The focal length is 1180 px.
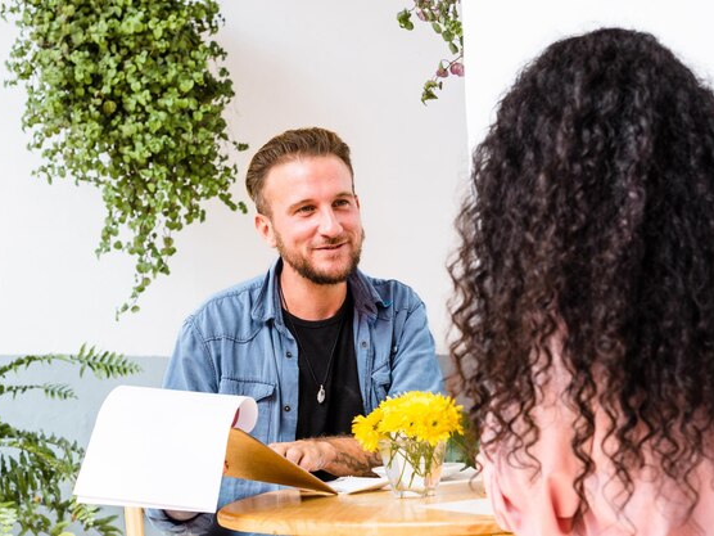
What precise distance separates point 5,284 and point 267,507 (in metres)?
2.13

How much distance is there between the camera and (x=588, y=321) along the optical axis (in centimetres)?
104

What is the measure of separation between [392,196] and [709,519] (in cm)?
293

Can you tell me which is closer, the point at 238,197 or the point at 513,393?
the point at 513,393

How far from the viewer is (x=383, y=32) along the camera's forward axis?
396 cm

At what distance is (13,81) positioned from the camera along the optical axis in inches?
140

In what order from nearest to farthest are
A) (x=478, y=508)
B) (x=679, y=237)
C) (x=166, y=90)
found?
(x=679, y=237), (x=478, y=508), (x=166, y=90)

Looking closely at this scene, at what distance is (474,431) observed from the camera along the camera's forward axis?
1.20m

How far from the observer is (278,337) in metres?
2.74

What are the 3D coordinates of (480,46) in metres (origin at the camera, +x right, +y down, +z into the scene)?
(0.22, -0.39, 2.08)

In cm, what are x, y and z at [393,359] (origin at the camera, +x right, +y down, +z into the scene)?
(9, 22, 282)

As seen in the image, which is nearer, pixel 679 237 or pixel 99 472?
pixel 679 237

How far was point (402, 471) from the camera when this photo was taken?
81.7 inches

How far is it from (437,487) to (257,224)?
1095 mm

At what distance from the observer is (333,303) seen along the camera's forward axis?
2.87 metres

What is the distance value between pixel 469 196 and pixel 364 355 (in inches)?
63.6

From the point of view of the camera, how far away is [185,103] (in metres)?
3.45

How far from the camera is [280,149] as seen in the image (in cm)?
296

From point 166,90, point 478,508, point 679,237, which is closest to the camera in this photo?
point 679,237

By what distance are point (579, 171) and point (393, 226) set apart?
2.93 metres

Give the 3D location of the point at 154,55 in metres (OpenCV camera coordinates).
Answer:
(-0.61, -0.64, 3.54)

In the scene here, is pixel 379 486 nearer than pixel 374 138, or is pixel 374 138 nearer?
pixel 379 486

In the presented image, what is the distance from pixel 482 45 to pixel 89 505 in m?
1.60
